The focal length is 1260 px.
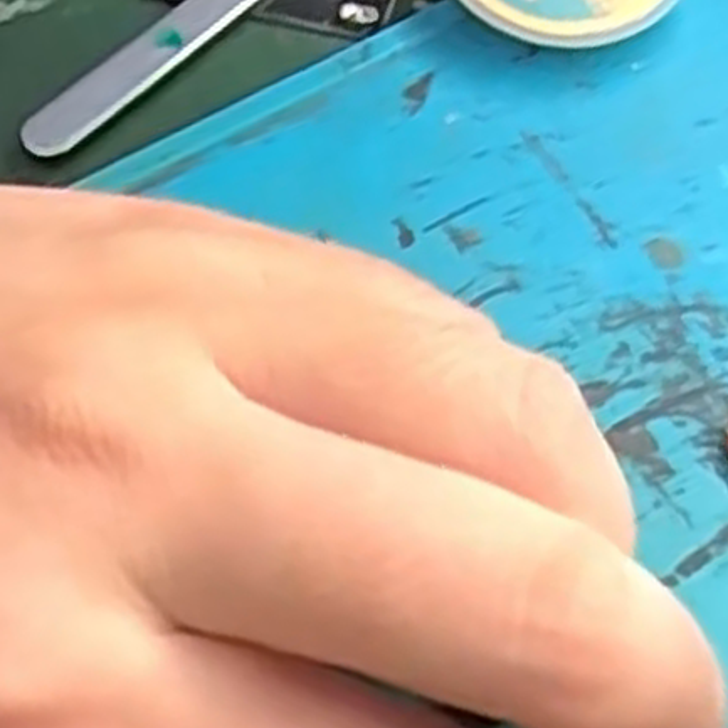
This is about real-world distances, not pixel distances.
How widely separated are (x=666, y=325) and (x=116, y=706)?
0.104m

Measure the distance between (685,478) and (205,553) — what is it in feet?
0.278

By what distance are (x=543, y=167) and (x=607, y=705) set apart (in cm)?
10.6

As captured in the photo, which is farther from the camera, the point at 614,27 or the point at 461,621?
the point at 614,27

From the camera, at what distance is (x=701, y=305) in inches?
7.45

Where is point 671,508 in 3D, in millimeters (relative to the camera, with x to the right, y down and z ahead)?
(43, 20, 176)

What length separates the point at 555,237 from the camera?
0.645 ft

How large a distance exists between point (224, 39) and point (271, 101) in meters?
0.018

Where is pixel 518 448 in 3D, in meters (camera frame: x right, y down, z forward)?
(0.015, 0.008, 0.126)

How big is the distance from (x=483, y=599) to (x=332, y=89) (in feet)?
0.397

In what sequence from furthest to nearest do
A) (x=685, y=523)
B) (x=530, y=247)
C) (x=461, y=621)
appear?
(x=530, y=247) > (x=685, y=523) > (x=461, y=621)

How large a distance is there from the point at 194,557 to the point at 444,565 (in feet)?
0.075

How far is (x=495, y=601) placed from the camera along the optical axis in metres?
0.115

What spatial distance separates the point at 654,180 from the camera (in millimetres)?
200

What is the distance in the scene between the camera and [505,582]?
0.379ft

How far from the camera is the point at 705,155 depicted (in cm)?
20.1

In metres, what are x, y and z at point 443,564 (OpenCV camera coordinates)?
(0.007, 0.018, 0.115)

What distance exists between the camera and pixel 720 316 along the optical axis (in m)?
0.188

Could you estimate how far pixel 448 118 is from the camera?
20.8cm

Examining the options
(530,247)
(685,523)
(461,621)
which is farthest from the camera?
(530,247)

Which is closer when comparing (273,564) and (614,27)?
(273,564)

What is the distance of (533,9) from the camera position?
0.671 feet

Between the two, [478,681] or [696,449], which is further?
[696,449]
